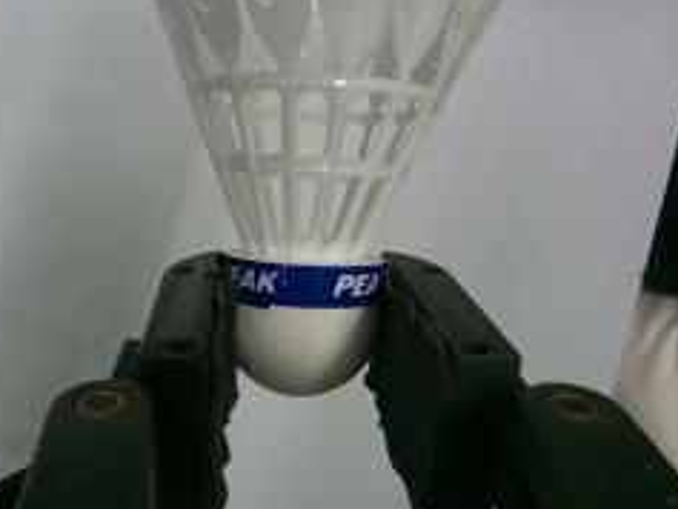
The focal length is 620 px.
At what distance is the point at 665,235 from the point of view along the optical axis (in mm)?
321

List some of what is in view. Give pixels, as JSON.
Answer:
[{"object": "white shuttlecock", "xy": [310, 158]}]

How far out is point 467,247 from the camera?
0.277 m

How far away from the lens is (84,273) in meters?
0.245

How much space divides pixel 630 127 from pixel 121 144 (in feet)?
0.730

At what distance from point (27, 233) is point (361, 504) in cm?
17.9

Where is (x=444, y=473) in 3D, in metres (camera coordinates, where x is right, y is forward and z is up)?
(0.013, 0.079, -0.027)

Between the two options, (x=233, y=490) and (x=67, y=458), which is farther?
(x=233, y=490)

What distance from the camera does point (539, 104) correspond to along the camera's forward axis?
29.2 centimetres

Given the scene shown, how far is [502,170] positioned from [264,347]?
216 mm

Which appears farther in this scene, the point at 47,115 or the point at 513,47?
the point at 513,47

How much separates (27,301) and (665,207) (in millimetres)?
296

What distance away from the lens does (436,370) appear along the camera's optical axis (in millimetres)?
78

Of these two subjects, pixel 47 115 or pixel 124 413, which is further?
pixel 47 115

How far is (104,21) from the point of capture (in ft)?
0.856

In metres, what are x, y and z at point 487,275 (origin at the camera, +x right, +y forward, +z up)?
(0.062, 0.277, -0.010)

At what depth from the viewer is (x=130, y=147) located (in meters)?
0.256

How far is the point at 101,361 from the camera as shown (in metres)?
0.242
